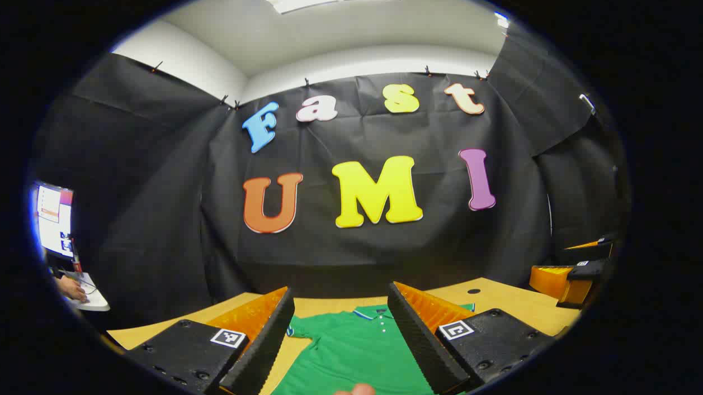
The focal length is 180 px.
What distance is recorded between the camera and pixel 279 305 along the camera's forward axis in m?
0.088

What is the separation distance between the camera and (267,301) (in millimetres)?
91

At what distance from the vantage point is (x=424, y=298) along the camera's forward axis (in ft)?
0.288

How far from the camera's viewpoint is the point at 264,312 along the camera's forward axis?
0.246ft

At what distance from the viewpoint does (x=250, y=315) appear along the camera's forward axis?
2.65 inches

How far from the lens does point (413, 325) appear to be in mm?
66
